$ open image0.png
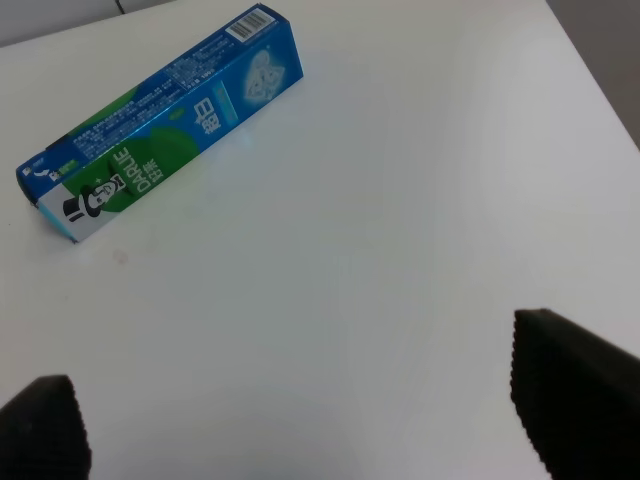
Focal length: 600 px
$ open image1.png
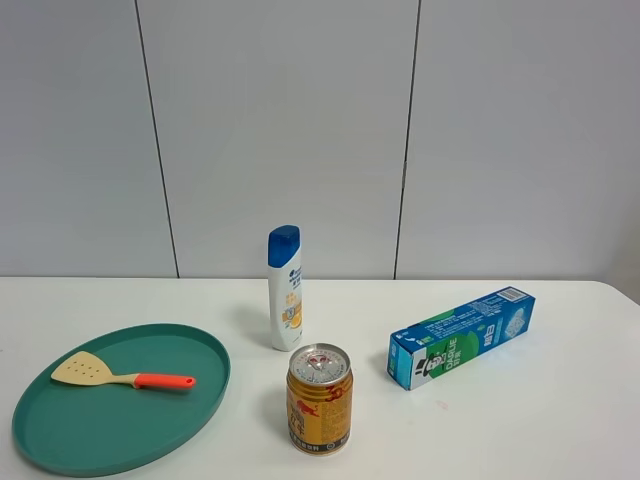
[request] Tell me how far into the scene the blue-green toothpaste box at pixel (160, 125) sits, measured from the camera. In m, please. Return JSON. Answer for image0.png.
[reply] {"result_m": 0.469}
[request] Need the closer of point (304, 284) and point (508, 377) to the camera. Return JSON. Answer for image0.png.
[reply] {"result": "point (508, 377)"}
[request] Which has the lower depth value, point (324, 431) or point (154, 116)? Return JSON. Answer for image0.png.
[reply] {"result": "point (324, 431)"}
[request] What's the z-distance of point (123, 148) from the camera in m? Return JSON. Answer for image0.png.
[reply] {"result_m": 0.456}
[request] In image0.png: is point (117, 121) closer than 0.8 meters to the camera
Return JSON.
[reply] {"result": true}
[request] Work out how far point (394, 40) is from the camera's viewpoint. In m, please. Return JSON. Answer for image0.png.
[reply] {"result_m": 0.584}
